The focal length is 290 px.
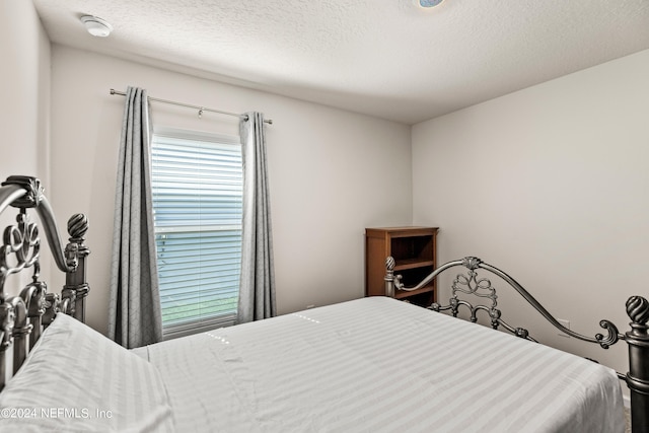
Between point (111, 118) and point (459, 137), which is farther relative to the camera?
point (459, 137)

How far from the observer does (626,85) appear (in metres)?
2.17

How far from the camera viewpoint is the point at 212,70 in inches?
92.4

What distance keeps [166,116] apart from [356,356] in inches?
87.8

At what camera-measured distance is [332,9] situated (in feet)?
5.36

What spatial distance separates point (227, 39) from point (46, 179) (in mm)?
1467

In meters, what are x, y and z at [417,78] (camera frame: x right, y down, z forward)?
(0.79, -1.17, 2.49)

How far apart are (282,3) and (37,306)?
5.77 ft

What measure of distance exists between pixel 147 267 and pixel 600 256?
347 centimetres

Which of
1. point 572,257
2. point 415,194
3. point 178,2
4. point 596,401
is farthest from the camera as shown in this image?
point 415,194

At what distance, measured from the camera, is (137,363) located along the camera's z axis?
112cm

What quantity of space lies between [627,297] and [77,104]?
4.16 m

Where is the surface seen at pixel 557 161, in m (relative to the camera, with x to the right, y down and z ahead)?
(2.01, -0.47, 2.52)

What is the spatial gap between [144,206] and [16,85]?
0.99 metres

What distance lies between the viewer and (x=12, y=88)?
50.0 inches

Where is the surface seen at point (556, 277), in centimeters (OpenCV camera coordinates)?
(200, 52, 252)

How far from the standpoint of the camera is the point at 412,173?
152 inches

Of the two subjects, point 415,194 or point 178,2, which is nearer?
point 178,2

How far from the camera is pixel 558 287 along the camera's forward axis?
2510mm

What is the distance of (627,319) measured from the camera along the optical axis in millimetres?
2146

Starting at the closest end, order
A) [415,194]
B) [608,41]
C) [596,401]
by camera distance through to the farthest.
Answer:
[596,401] < [608,41] < [415,194]

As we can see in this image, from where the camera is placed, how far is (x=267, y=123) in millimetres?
2754

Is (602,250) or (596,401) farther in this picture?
(602,250)
